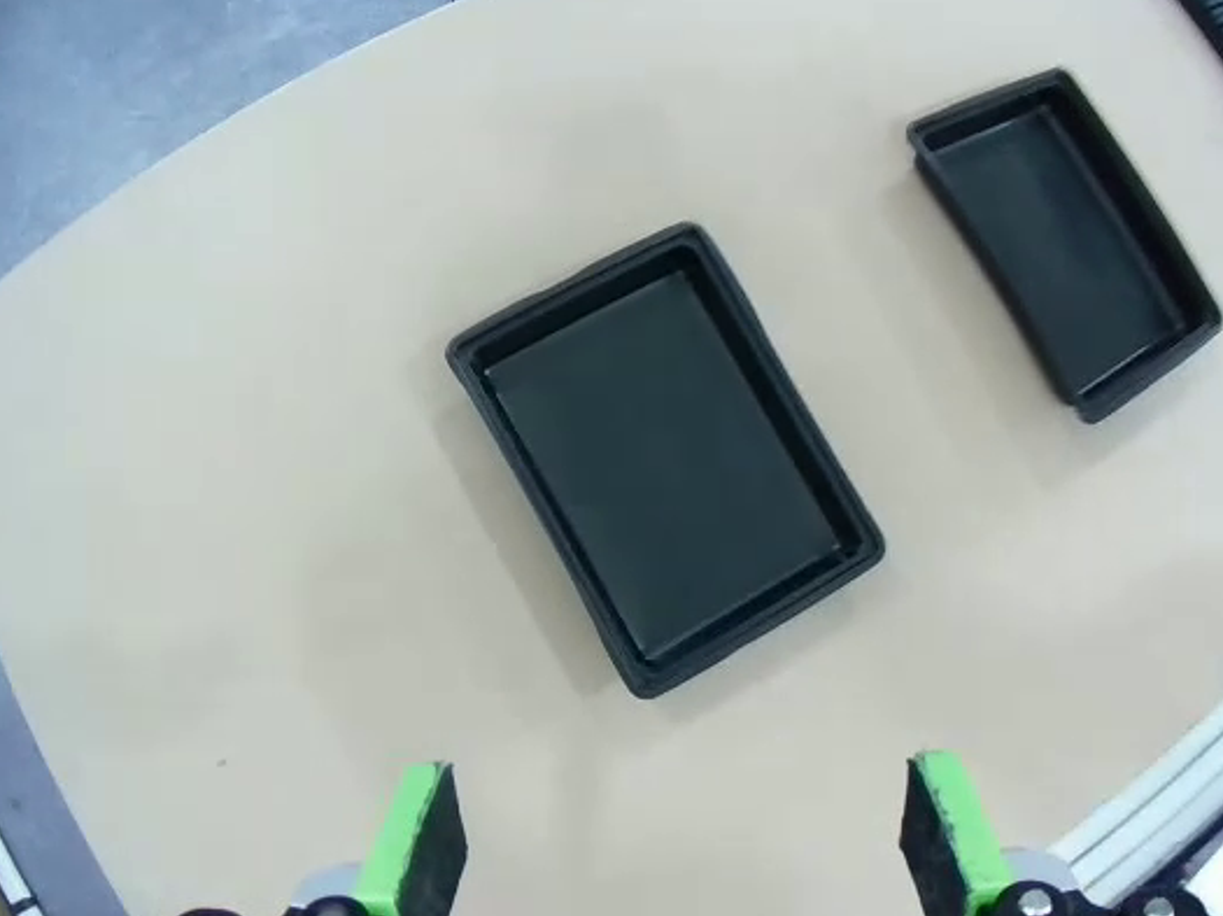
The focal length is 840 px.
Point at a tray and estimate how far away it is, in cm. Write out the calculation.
Position in the image: (700, 511)
Endpoints: (570, 279), (764, 630)
Size in pixels = sqrt((764 - 570)^2 + (630 - 279)^2) = 401 px
True size: about 18.8 cm
Distance from the camera = focal length * true size / size in pixels = 840 * 18.8 / 401 = 39.4 cm
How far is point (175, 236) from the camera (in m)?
0.389
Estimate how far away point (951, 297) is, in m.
0.438
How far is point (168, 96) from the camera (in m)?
1.229
